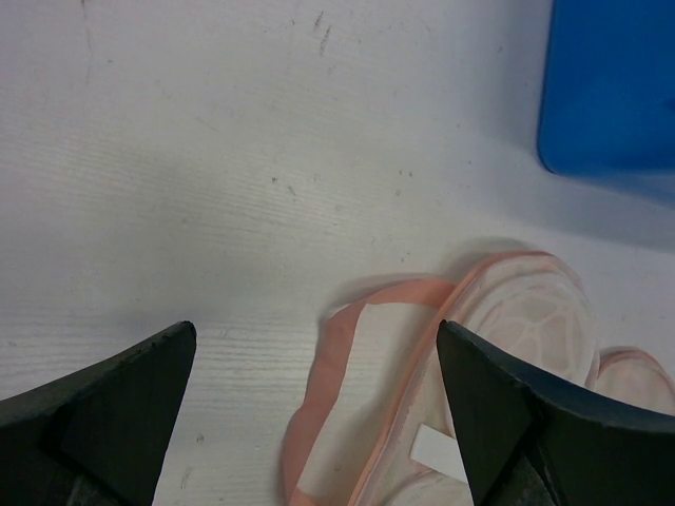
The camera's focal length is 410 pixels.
The point at (282, 449) is at a depth of 9.9 inches.
The point at (350, 477) is at a depth of 10.7 inches.
The point at (72, 117) is at a depth of 7.8 inches.
The point at (31, 254) is at a depth of 7.6 inches.
The point at (231, 269) is at a depth of 9.2 inches.
The point at (528, 234) is at a depth of 12.9 inches.
Relative to the camera, the point at (391, 397) sits at a depth of 11.1 inches.
Straight-line distance, the point at (528, 234) to the point at (72, 117): 12.3 inches.
